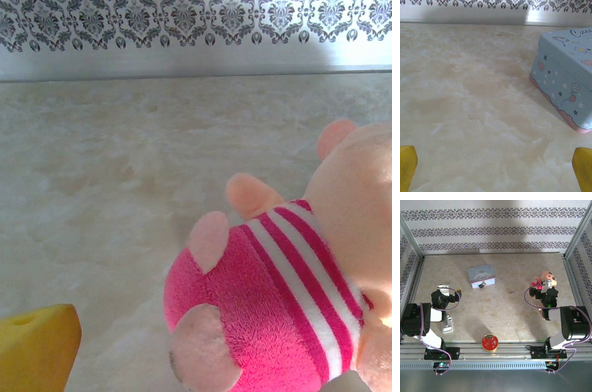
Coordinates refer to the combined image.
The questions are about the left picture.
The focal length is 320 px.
What is the distance that the fingertips are from the striped pig plush at (301,287)?
4.2 cm
